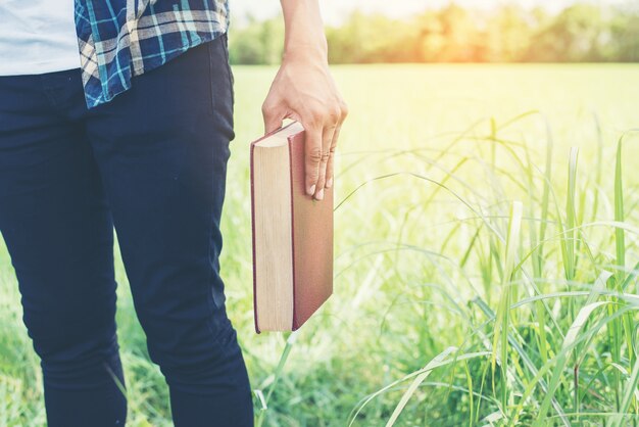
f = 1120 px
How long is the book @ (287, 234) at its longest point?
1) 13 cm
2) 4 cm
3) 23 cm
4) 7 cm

3

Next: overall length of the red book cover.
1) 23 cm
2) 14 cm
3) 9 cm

1

